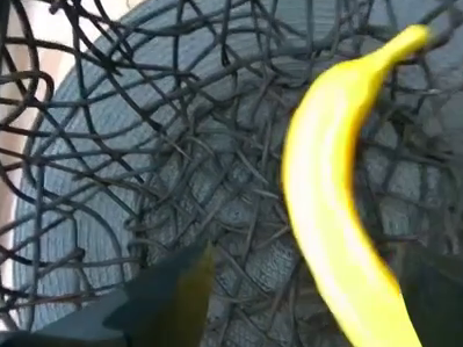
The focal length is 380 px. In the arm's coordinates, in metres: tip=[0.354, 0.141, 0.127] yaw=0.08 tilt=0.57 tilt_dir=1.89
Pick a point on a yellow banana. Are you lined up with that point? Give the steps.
Yellow banana: pixel (355, 280)
Where the gripper would land: (317, 259)
Offset right in the image ~ 0.017 m
Offset up in the image ~ -0.009 m
Image right, in the arm's axes = (cos(yaw), sin(yaw)) = (cos(0.08), sin(0.08)) = (0.997, 0.080)
Image up, in the arm's axes = (-sin(yaw), cos(yaw)) = (-0.080, 0.997)
Move = offset right * image right + offset up * image up = 0.017 * (0.997, 0.080) + (-0.009) * (-0.080, 0.997) = (0.018, -0.008) m
Goal = tip + move = (0.354, 0.141) + (0.018, -0.008) = (0.372, 0.133) m
Length of the move = sqrt(0.018**2 + (-0.008)**2) = 0.01970 m
Lined up (within 0.02 m)? 0.01970 < 0.02, so yes
